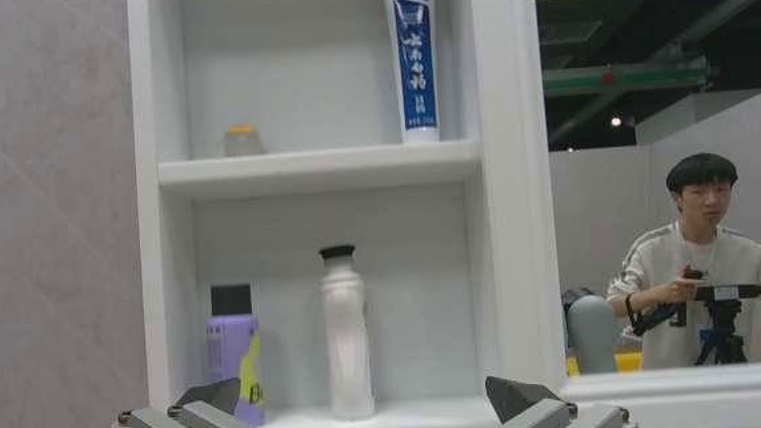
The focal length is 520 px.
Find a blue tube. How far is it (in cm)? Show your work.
Location: (413, 52)
Edge pixels: (398, 53), (434, 51)
Size in the image = √((434 - 398)² + (53 - 51)²) = 36 px
True size ≈ 3.2 cm
Depth = focal length · true size / size in the image = 520 · 3.2 / 36 = 46.2 cm
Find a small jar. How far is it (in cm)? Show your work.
Location: (243, 140)
Edge pixels: (224, 141), (260, 141)
Size in the image = 260 - 224 = 36 px
True size ≈ 3.2 cm
Depth = focal length · true size / size in the image = 520 · 3.2 / 36 = 46.2 cm
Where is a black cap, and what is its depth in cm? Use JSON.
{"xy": [336, 252], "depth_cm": 45.2}
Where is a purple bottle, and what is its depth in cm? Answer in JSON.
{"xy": [235, 358], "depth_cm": 43.1}
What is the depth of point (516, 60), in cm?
39.5
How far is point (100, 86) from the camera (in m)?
0.52
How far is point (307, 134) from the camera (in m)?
0.51
